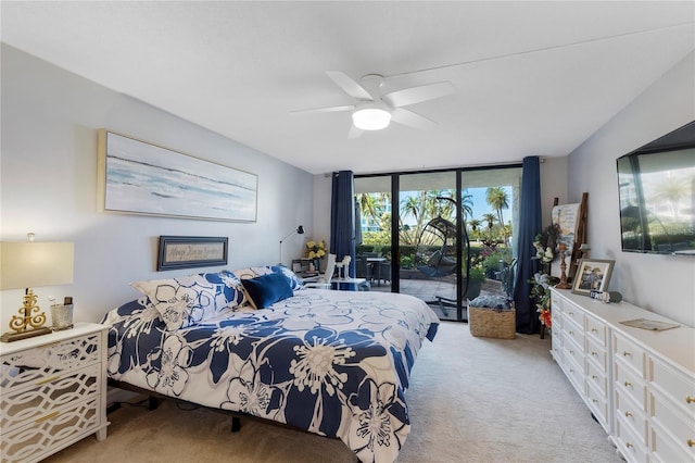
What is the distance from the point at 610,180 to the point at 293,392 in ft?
10.7

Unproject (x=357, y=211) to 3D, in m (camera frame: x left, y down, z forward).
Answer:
(-0.17, -0.34, 5.43)

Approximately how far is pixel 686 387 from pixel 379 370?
128 centimetres

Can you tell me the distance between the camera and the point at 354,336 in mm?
2029

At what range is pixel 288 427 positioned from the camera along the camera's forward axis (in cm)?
182

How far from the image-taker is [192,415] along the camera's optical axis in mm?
2348

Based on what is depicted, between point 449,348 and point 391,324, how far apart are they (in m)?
1.82

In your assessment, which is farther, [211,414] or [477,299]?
[477,299]

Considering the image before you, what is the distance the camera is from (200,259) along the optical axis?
319 centimetres

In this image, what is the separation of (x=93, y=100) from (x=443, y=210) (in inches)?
170

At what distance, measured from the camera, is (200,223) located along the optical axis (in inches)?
127

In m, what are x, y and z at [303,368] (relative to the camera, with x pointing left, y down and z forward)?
(0.25, 0.78, 1.82)

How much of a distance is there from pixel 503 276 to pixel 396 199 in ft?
6.43

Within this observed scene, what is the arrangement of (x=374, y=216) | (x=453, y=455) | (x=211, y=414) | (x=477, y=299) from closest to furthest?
(x=453, y=455) → (x=211, y=414) → (x=477, y=299) → (x=374, y=216)

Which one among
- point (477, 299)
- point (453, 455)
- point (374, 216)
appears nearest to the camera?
point (453, 455)

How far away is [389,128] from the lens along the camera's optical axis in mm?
3268

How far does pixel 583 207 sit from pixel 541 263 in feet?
3.48

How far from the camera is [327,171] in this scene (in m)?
5.31

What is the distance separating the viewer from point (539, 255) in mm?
4027

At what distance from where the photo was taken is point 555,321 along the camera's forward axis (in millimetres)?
3219

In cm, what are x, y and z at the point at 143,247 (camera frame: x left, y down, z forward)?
(170, 13, 268)

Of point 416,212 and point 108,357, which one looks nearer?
point 108,357
